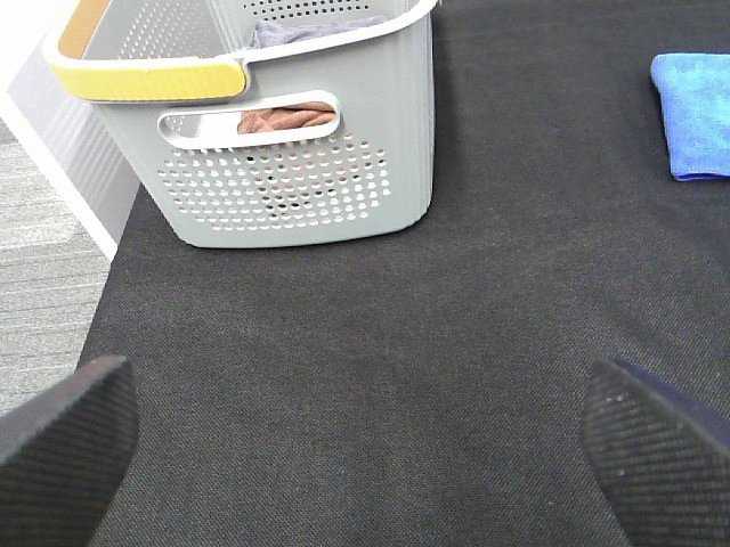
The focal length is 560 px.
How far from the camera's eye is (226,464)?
351 millimetres

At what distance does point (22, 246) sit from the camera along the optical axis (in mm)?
1463

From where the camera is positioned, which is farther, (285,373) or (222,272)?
(222,272)

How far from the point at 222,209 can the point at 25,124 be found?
1.163 ft

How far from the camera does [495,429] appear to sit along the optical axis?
337 millimetres

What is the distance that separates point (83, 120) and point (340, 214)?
1.485 feet

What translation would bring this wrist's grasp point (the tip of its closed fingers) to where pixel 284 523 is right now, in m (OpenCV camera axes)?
(-0.045, 0.125, 0.202)

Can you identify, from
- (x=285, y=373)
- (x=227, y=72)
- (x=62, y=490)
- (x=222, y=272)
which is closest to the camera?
(x=62, y=490)

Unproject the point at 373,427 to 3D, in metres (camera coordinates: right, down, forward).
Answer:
(0.007, 0.111, 0.350)

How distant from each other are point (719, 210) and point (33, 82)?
675mm

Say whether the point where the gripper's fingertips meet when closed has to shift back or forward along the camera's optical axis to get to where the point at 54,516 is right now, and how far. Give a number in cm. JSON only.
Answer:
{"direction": "back", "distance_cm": 3.0}

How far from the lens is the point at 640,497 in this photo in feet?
0.330

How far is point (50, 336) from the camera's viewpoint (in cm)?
125.7

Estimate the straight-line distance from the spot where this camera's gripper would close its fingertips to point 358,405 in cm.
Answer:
25.1

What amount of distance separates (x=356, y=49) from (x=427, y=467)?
9.52 inches

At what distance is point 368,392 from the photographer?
0.365 m

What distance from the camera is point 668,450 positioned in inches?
3.64

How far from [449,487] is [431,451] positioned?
0.022 meters

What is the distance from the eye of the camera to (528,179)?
45.8 cm

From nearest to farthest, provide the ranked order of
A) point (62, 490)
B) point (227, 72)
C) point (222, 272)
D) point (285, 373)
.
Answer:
point (62, 490) < point (227, 72) < point (285, 373) < point (222, 272)

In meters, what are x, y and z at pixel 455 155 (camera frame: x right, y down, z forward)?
(0.080, -0.081, 0.488)

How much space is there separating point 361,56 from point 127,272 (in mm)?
277

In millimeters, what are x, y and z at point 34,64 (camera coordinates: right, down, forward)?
(-361, -203, 626)

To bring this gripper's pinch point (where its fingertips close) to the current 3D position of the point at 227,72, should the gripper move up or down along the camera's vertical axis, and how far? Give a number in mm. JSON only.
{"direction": "up", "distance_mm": 130}

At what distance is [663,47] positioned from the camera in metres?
0.534

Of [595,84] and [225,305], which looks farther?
[595,84]

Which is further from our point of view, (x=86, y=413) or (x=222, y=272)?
(x=222, y=272)
